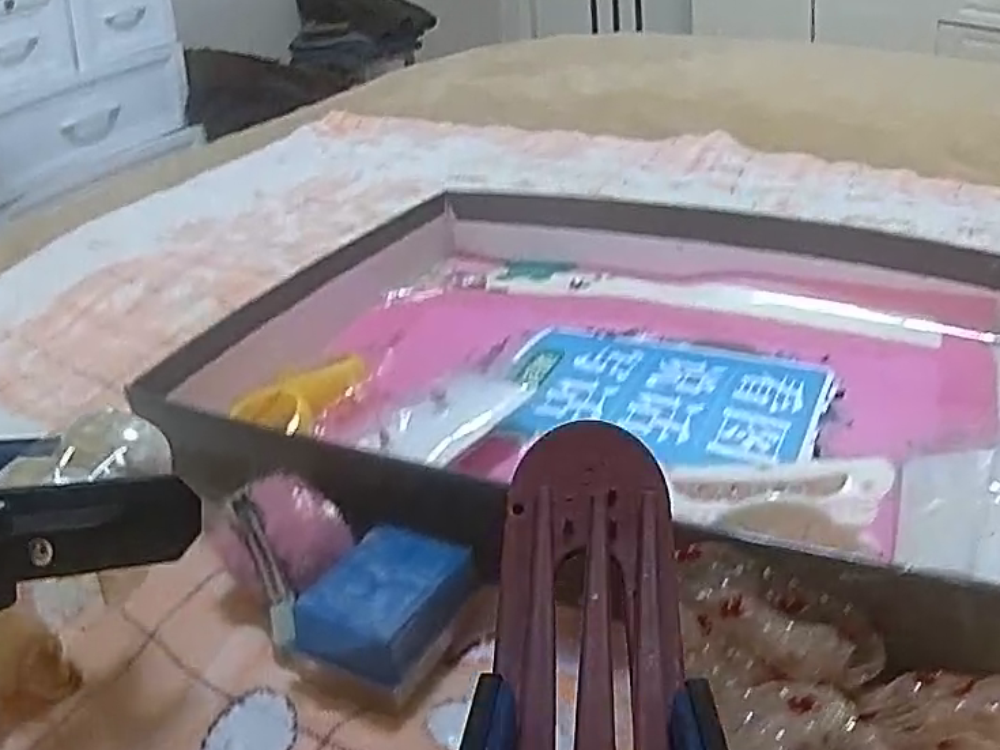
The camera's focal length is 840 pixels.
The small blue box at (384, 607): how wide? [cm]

3.3 centimetres

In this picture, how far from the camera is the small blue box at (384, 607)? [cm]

18.7 centimetres

